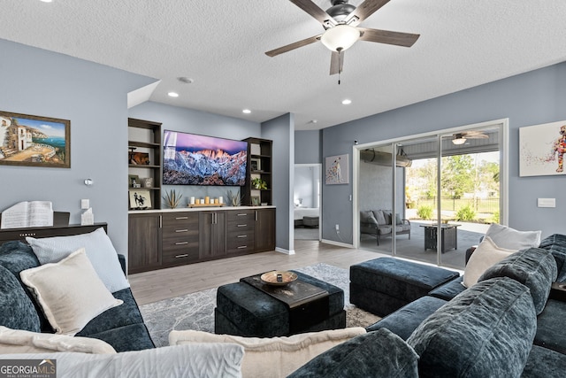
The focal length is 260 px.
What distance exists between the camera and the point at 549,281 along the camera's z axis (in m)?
1.57

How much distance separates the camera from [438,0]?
7.24 feet

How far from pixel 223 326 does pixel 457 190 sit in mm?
4205

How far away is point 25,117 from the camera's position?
291 centimetres

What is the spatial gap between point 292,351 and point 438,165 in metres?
4.77

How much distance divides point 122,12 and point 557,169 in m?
5.14

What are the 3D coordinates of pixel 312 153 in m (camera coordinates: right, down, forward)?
(0.77, -0.92, 6.84)

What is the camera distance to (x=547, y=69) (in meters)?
3.38

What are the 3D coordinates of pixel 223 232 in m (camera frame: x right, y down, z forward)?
(-1.12, 0.82, 4.96)

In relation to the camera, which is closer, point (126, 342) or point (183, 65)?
point (126, 342)

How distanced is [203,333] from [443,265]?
481 cm

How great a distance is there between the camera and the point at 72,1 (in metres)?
2.22

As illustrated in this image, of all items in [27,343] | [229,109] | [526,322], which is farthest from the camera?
[229,109]

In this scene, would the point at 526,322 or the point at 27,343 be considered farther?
the point at 526,322

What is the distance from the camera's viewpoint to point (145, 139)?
182 inches

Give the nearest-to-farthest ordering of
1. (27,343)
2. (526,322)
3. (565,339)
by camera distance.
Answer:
(27,343), (526,322), (565,339)

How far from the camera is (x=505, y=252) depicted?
2064 mm

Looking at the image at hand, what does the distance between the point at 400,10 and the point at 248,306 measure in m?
2.78

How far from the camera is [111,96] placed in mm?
3441

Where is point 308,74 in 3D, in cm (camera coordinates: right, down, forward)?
(35, -158, 363)

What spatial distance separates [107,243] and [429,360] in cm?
239

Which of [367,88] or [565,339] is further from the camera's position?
[367,88]

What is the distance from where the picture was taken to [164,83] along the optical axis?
391 cm
